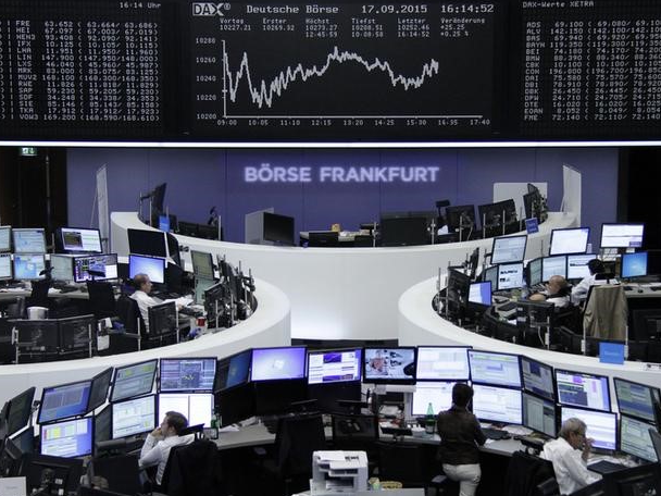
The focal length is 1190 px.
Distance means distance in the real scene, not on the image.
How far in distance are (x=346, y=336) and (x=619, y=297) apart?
3707mm

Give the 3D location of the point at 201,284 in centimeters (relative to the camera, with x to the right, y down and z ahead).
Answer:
(-129, 36, 1193)

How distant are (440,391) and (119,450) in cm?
242

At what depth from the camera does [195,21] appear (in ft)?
41.0

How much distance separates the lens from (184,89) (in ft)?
41.4

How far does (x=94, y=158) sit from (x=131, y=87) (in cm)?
547

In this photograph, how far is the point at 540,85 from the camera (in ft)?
40.9

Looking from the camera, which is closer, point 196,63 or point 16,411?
point 16,411

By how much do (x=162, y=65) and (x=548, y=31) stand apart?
4051mm

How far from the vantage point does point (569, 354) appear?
9.09 m

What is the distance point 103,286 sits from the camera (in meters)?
12.4

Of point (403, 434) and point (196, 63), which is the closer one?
point (403, 434)

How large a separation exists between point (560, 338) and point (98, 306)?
503 centimetres

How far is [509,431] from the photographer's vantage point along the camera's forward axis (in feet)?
28.2

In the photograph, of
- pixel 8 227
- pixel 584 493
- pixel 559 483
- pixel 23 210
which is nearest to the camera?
pixel 584 493

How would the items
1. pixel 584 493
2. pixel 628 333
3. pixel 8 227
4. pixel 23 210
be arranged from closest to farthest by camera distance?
pixel 584 493 < pixel 628 333 < pixel 8 227 < pixel 23 210

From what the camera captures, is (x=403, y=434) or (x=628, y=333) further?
(x=628, y=333)

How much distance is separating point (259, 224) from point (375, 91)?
9.79 ft

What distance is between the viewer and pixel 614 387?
8020 mm

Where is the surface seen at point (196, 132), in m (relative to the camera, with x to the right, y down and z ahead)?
(-1.43, -1.23, 12.68)

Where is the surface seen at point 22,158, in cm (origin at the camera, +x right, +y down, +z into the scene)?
(-488, -142, 1892)

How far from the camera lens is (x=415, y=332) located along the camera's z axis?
32.5 ft

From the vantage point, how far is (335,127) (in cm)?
1270
